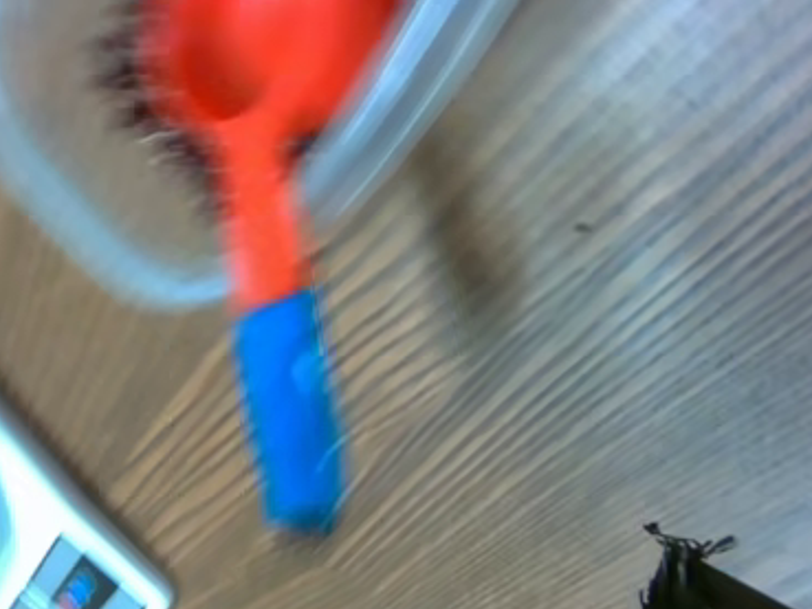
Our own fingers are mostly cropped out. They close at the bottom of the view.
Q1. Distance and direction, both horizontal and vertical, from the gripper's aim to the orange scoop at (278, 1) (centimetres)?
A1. left 0.6, up 7.1

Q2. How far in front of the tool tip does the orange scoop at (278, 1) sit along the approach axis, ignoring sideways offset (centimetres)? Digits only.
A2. 10.2

